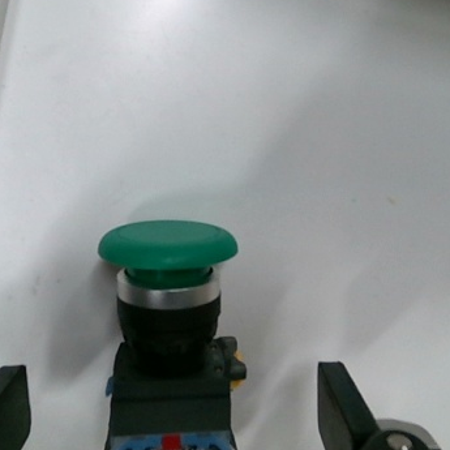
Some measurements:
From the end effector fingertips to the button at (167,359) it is 0.6cm.
